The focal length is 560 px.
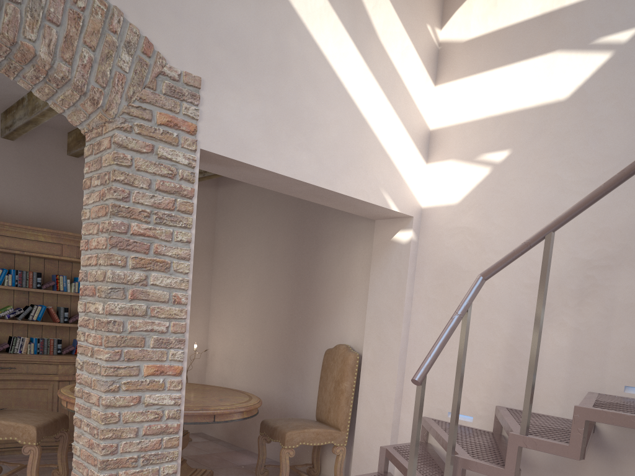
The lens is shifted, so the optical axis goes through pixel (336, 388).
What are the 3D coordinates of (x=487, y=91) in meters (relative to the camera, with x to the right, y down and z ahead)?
(1.03, -2.02, 3.83)

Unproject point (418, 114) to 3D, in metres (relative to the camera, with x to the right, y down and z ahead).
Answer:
(0.59, -1.97, 4.05)

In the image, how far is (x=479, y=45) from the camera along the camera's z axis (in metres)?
3.87

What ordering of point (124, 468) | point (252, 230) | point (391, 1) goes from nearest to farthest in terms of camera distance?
point (124, 468) → point (391, 1) → point (252, 230)

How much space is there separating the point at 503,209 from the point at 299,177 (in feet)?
4.55

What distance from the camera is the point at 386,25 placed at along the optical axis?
3.72m

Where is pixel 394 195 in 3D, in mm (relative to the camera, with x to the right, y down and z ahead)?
(410, -1372, 4002)

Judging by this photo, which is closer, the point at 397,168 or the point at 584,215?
the point at 584,215

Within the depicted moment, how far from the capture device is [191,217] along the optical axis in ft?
9.67

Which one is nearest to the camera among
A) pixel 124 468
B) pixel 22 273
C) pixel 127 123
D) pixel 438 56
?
pixel 127 123

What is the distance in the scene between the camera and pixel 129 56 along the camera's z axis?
2.62m

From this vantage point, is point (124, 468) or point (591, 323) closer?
point (124, 468)

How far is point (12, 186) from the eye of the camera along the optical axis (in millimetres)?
4886

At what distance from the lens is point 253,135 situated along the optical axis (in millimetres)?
3146

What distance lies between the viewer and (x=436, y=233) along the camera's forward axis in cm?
414

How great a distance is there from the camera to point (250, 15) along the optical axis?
3025mm

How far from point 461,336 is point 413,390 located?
60.0 inches

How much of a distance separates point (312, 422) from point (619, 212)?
272cm

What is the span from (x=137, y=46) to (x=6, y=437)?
257 centimetres

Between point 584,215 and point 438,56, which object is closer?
point 584,215

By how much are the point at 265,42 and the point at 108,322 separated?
5.87 feet

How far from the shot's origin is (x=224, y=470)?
5.04 m

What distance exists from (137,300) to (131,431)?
0.66 metres
